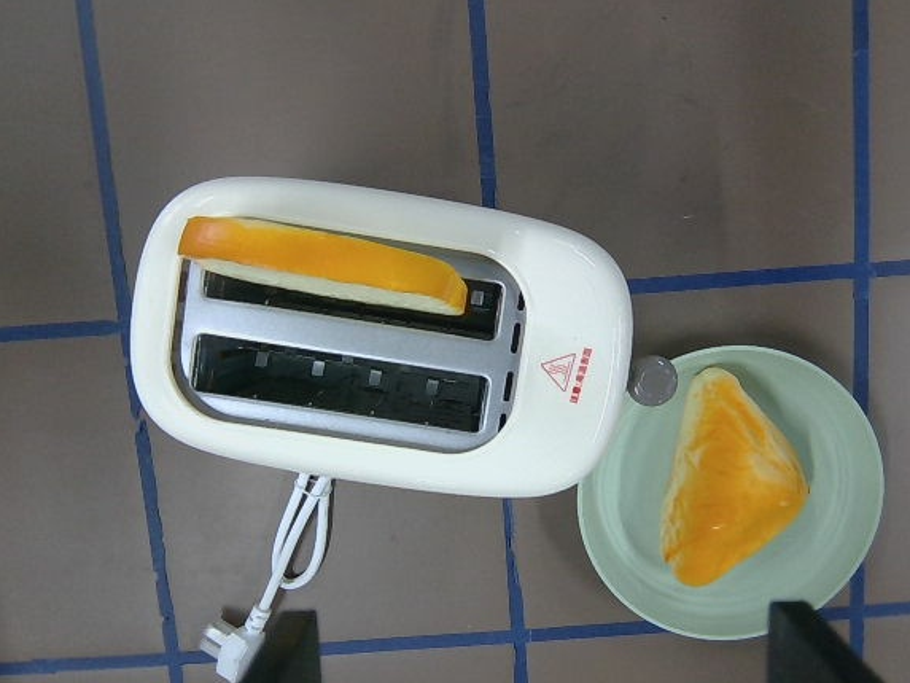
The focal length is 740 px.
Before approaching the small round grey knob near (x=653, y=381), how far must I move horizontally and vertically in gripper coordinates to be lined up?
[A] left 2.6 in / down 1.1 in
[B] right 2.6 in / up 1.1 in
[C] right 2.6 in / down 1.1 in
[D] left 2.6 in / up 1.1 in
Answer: B
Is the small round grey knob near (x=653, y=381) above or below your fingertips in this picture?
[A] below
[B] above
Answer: B
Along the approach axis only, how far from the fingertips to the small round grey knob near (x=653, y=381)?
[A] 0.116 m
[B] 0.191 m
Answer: B
